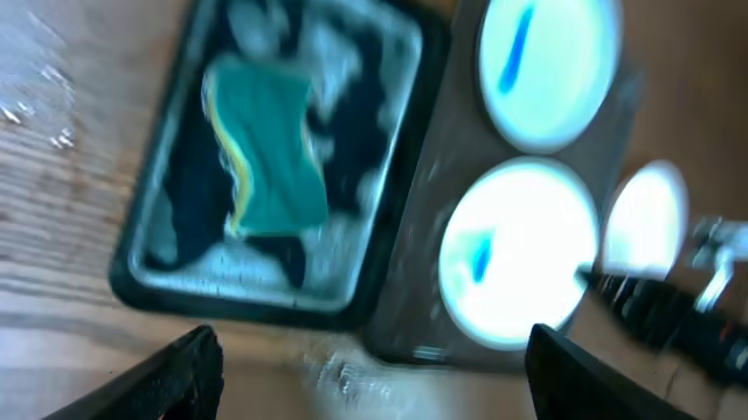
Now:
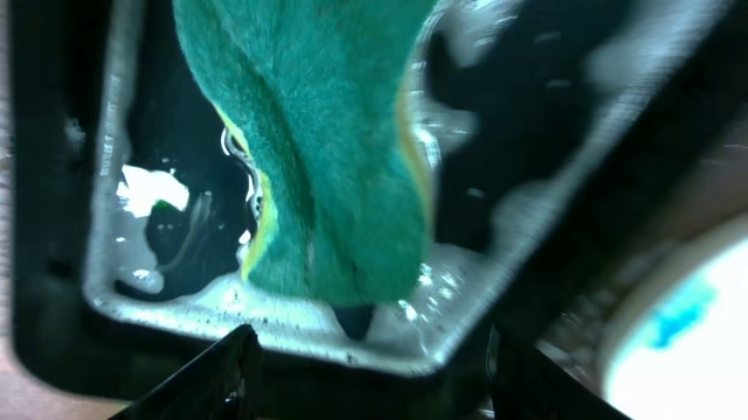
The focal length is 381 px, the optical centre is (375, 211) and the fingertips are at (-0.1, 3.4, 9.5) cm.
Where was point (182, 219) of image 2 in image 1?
[193, 208]
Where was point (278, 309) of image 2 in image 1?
[247, 267]
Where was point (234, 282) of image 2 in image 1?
[221, 248]
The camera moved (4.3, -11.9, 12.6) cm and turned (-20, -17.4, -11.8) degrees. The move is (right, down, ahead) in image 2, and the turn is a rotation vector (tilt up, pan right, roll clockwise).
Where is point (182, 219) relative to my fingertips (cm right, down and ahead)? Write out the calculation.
Match in image 1: (193, 208)
Lens distortion: small
Corrected for the turn = (193, 208) rotated by (20, 17.4, 11.8) degrees = (330, 50)
Parallax in y = 50 - 219 = -169 px
Pixels from centre = 50 - 211 = -161 px
Depth = (focal length * move down - pixels from centre * move ahead) / parallax = (381 * (-11.9) - (-161) * 12.6) / (-169) = (-4533.9 - (-2028.6)) / (-169) = -2505.3 / (-169) = 14.8 cm
Right of the camera = (x - centre x) * depth / focal length = (182 - 375) * 14.8 / 381 = -7.5 cm
Down from the camera = (y - centre y) * depth / focal length = (219 - 211) * 14.8 / 381 = 0.3 cm
Offset = (right, down, depth) - fingertips = (-7.5, 0.3, 14.8) - (-0.1, 3.4, 9.5) = (-7.4, -3.1, 5.3) cm
Between the fingers? no
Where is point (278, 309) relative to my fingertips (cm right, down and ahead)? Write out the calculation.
Match in image 1: (247, 267)
Lens distortion: small
Corrected for the turn = (247, 267) rotated by (20, 17.4, 11.8) degrees = (372, 118)
Parallax in y = 118 - 309 = -191 px
Pixels from centre = 118 - 211 = -93 px
Depth = (focal length * move down - pixels from centre * move ahead) / parallax = (381 * (-11.9) - (-93) * 12.6) / (-191) = (-4533.9 - (-1171.8)) / (-191) = -3362.1 / (-191) = 17.6 cm
Right of the camera = (x - centre x) * depth / focal length = (278 - 375) * 17.6 / 381 = -4.5 cm
Down from the camera = (y - centre y) * depth / focal length = (309 - 211) * 17.6 / 381 = 4.5 cm
Offset = (right, down, depth) - fingertips = (-4.5, 4.5, 17.6) - (-0.1, 3.4, 9.5) = (-4.4, 1.1, 8.1) cm
Between the fingers? no
